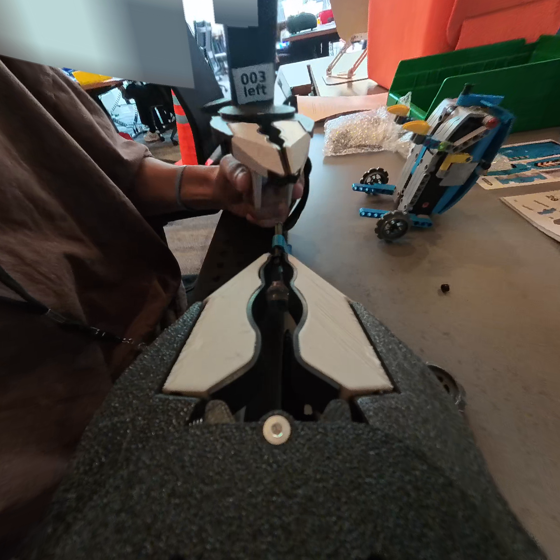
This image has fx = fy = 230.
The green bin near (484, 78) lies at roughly 36.2 centimeters from the camera.
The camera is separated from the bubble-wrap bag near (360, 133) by 45.9 centimeters.
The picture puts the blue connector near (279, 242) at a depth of 14.7 centimeters.
